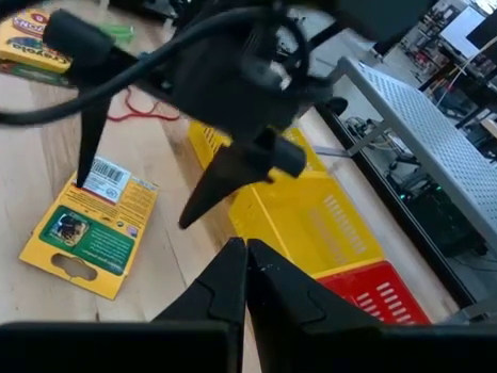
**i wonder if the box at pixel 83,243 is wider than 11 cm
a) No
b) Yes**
a

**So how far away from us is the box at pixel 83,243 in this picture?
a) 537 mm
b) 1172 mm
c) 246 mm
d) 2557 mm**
c

